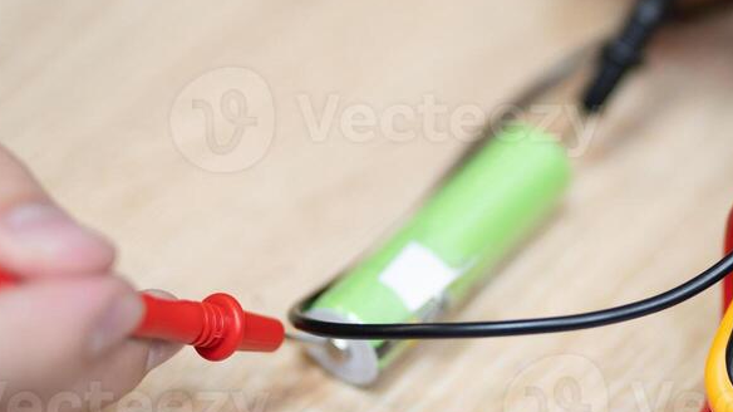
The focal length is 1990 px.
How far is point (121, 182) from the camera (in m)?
0.383
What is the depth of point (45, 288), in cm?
28.7
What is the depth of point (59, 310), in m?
0.286
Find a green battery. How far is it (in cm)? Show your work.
Pixel: (446, 246)
Edge pixels: (320, 364), (556, 138)
Span in pixels = √((556 − 320)² + (364 − 138)²) = 327 px
Actual span ≈ 5.9 cm
Distance = focal length × actual span / span in pixels = 1990 × 5.9 / 327 = 35.9 cm
